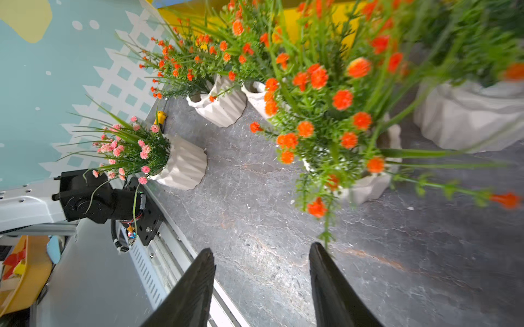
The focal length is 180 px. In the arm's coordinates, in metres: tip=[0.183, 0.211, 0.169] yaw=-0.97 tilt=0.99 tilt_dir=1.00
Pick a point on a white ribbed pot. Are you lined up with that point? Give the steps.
White ribbed pot: at (463, 115)
Going straight down, the gripper lands at: (326, 254)
Gap right in the image ≈ 0.133 m
Gap up in the image ≈ 0.097 m
Image right, in the arm's axes = (cos(yaw), sin(yaw)) = (cos(-0.97), sin(-0.97)) = (0.565, -0.825)
Image up, in the arm's axes = (-sin(yaw), cos(yaw)) = (0.825, 0.565)
Move = gap right × image right + gap up × image up = 0.133 × (0.565, -0.825) + 0.097 × (0.825, 0.565) = (0.155, -0.055) m
Target = tip + move = (0.183, 0.211) + (0.155, -0.055) = (0.338, 0.156) m
Distance to move = √(0.155² + (-0.055)²) = 0.164 m
Lined up (within 0.02 m)? 0.164 ≥ 0.02, so no
